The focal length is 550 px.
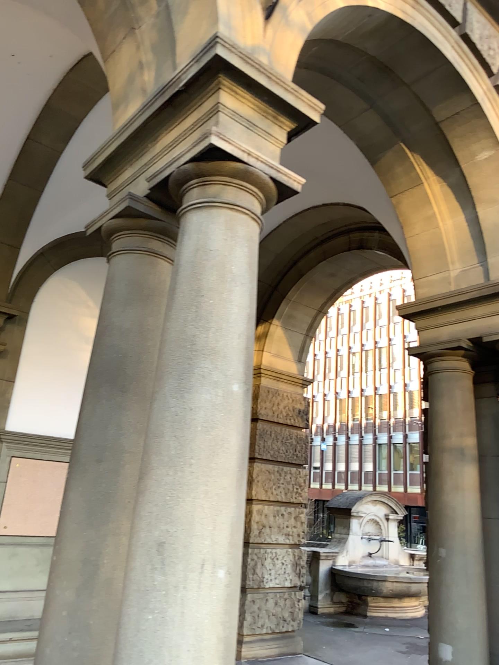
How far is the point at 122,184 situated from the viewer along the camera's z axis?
9.69 feet

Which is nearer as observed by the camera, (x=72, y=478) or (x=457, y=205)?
(x=72, y=478)

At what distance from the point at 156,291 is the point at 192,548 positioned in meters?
1.30

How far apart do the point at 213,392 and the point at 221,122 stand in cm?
114

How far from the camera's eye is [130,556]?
6.22 feet

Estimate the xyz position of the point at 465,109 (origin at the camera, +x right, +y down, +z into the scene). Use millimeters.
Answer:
(1631, -1629, 4148)

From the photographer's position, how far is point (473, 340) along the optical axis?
4.36m

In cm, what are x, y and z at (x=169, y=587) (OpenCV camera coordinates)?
(-26, 85, 180)

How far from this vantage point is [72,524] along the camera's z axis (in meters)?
2.37

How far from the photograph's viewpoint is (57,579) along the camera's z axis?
2312 mm

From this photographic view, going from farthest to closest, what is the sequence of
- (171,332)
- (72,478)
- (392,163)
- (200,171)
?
(392,163), (72,478), (200,171), (171,332)

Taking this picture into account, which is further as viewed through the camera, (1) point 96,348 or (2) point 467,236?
(2) point 467,236

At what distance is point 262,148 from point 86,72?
286 centimetres

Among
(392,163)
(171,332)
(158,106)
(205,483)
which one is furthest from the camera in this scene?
(392,163)

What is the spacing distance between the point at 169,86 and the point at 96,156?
79 centimetres

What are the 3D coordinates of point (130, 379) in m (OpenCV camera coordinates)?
(-0.56, 0.25, 2.58)

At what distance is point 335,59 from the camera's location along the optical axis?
397 centimetres

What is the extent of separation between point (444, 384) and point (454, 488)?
2.67ft

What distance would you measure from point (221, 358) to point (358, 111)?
10.2 ft

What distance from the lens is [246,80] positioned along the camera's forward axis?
2.35m

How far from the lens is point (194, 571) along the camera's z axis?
1.82 metres

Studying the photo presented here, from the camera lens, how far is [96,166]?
10.1 feet

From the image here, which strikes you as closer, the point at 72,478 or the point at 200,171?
the point at 200,171
